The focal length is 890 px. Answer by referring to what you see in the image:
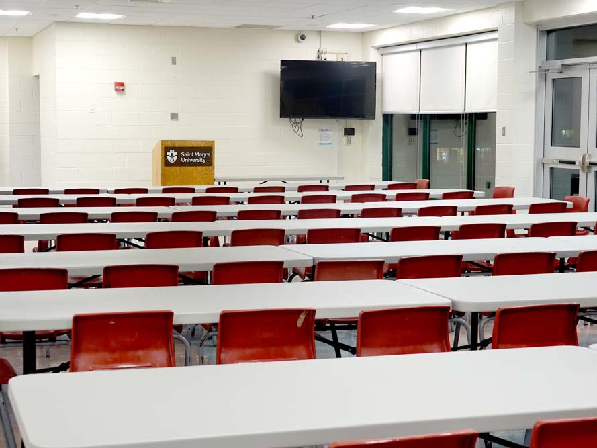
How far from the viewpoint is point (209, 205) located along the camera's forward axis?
9.49 meters

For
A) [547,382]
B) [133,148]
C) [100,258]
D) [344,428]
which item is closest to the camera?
[344,428]

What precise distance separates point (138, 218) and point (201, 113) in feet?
26.7

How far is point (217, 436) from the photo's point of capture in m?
2.10

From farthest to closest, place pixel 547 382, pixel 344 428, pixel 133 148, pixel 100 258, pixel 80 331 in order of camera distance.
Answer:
pixel 133 148 → pixel 100 258 → pixel 80 331 → pixel 547 382 → pixel 344 428

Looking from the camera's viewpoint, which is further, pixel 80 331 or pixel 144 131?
pixel 144 131

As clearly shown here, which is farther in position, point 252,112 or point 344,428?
point 252,112

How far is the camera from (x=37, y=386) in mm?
2496

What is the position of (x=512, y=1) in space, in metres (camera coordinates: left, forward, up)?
(-2.92, 12.14, 3.05)

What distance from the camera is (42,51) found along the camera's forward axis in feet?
51.2

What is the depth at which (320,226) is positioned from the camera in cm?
685

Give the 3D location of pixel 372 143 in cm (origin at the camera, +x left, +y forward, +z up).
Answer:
(-136, 1635, 148)

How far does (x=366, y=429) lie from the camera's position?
2.19m

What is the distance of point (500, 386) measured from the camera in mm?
2531

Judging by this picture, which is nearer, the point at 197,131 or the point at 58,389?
the point at 58,389

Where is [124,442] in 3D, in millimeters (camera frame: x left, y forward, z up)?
(397, 2040, -500)

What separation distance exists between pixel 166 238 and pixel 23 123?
441 inches

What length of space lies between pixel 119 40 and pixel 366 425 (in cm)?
1368

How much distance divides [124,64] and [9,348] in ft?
31.4

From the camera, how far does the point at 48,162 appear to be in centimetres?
1569

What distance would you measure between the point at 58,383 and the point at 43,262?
253 centimetres

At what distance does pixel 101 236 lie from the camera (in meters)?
6.07

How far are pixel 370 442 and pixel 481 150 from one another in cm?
1241
